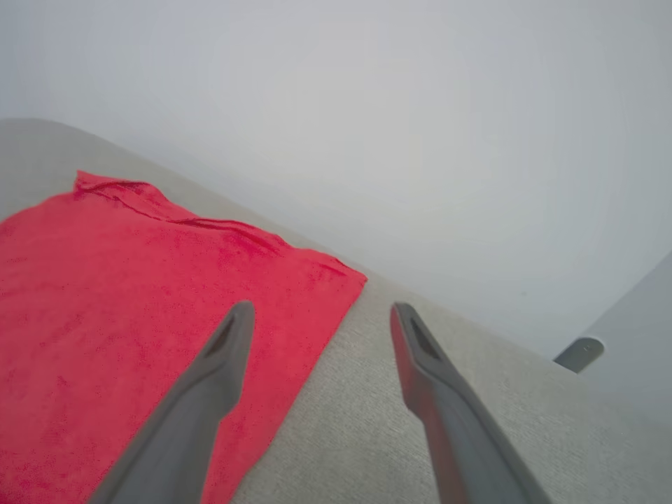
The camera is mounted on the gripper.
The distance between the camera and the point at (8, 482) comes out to 17 centimetres.
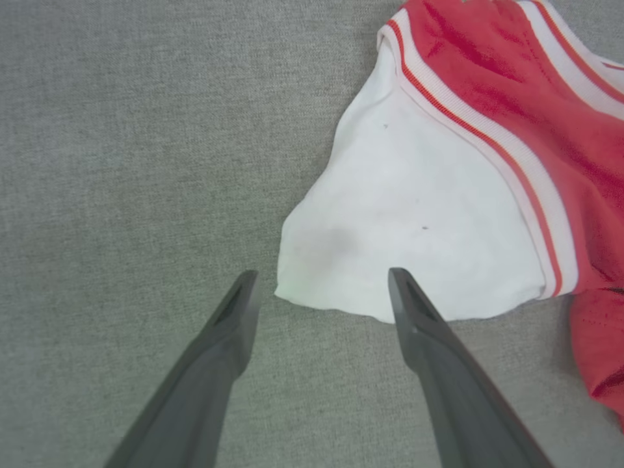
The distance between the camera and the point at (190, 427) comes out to 6 centimetres.
